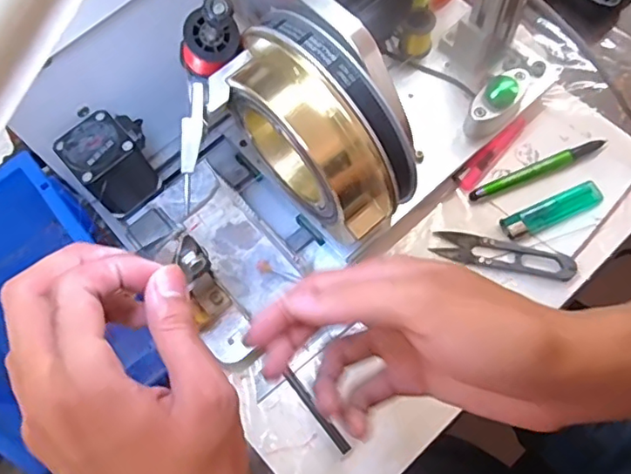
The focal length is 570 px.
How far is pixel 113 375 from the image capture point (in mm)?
203

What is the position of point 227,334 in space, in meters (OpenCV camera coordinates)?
(-0.062, 0.068, 0.395)

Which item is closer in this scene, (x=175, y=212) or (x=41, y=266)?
(x=41, y=266)

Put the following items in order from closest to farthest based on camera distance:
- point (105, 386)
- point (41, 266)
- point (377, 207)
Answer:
point (105, 386), point (41, 266), point (377, 207)

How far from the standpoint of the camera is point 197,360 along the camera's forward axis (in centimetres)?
22.0

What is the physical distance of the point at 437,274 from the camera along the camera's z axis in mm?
232

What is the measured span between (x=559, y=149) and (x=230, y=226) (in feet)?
0.886

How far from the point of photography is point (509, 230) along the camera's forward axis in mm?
426

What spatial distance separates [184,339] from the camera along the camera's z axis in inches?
8.89

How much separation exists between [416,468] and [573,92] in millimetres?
365

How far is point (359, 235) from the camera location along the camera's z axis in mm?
295

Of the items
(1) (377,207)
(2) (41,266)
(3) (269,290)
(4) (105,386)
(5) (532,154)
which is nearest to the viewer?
(4) (105,386)

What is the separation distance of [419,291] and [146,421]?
11.3cm

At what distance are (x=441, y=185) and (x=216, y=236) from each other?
0.179 m

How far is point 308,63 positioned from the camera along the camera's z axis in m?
0.251

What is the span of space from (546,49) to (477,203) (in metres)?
0.171

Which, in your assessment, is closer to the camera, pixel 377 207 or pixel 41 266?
pixel 41 266

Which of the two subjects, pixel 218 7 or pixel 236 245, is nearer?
pixel 218 7

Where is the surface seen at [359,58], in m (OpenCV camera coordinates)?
(0.020, -0.080, 0.253)

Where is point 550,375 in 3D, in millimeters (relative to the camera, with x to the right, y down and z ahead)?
(90, 53, 217)

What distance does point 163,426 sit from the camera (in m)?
0.201

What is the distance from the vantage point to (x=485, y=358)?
0.704 feet

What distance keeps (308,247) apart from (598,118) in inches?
10.33
